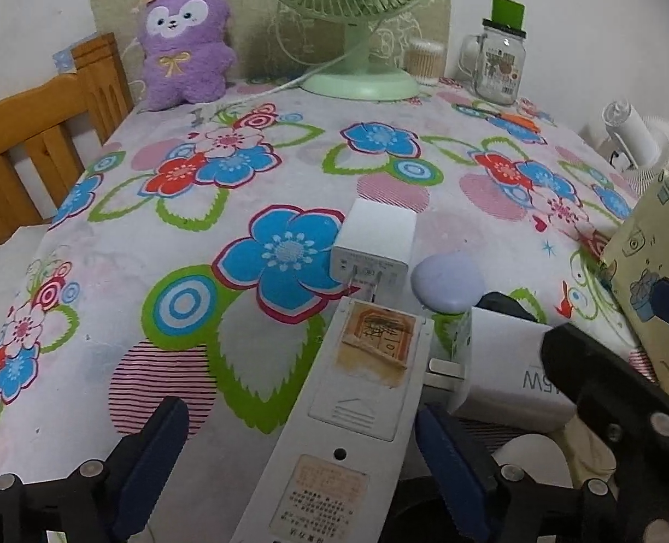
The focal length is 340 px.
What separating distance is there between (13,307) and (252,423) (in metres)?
0.201

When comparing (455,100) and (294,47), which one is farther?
(294,47)

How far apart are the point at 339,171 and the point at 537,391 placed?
0.207 m

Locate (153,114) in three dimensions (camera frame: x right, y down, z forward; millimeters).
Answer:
(-245, -230, 387)

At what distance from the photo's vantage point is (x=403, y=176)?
0.257 m

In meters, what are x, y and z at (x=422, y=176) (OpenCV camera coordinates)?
(0.072, -0.077, 0.258)

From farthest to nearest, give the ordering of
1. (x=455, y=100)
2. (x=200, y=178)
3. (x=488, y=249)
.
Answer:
(x=455, y=100), (x=200, y=178), (x=488, y=249)

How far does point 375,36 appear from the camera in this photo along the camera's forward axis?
1.545 feet

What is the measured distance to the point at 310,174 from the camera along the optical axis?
254mm

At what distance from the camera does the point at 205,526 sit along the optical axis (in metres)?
0.094

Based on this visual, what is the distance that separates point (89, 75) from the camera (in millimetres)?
352

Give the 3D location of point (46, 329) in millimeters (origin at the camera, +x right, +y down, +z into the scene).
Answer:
(-176, 30, 149)

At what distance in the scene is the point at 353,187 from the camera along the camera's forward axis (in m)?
0.243

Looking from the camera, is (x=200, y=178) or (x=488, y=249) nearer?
(x=488, y=249)

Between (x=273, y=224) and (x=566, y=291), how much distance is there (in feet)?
0.651

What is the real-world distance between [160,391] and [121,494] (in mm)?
85

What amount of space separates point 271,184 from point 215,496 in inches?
8.18

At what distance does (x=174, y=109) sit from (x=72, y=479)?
1.537ft

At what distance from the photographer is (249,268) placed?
184 mm

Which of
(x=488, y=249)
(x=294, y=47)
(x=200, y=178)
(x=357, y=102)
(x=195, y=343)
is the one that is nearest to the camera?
(x=195, y=343)

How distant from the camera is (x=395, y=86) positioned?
39.9 cm

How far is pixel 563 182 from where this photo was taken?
0.944 ft

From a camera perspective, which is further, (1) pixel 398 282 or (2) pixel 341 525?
(1) pixel 398 282
